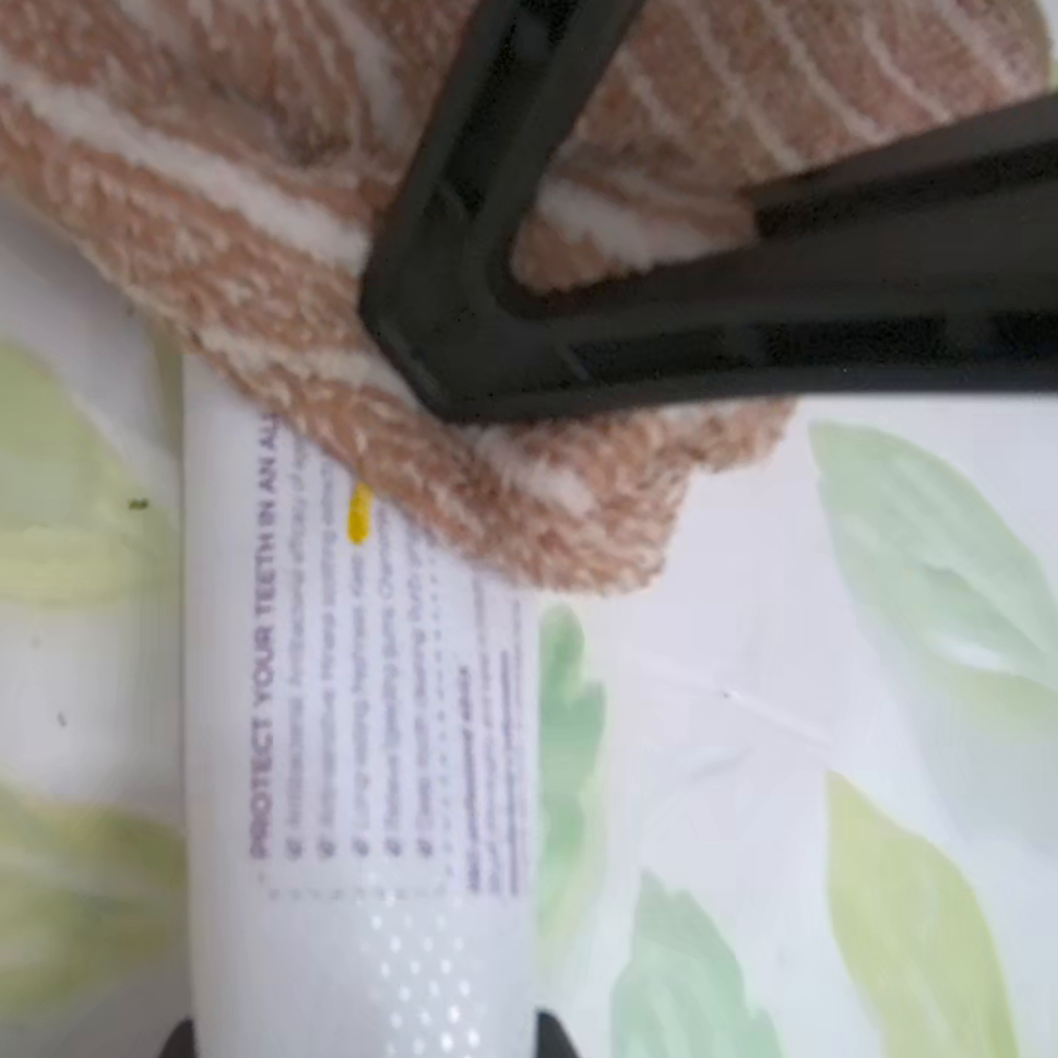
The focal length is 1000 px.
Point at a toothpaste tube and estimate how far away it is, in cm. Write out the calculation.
Pixel: (353, 764)
Edge pixels: (191, 899), (531, 897)
Size in pixels = √((531 - 191)² + (899 - 897)²) = 340 px
True size ≈ 2.9 cm
Distance = focal length × true size / size in pixels = 1000 × 2.9 / 340 = 8.5 cm
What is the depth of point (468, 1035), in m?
0.08
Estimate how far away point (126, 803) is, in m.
0.10
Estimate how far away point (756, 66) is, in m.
0.11
